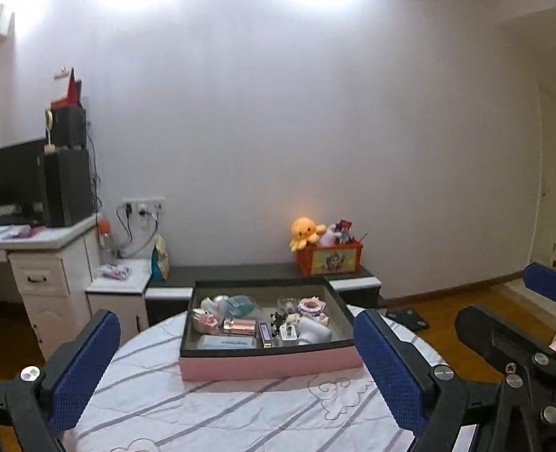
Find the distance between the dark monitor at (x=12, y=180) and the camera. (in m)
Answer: 1.080 metres.
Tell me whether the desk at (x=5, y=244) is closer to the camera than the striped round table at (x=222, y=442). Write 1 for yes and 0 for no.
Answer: 0
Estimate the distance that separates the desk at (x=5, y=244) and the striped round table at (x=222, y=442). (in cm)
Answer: 123.1 centimetres.
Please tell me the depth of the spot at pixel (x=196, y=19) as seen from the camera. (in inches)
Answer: 49.4 inches.
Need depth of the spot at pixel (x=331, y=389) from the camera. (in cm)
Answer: 35.6 centimetres.
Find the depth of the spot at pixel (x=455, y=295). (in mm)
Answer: 2021 millimetres.
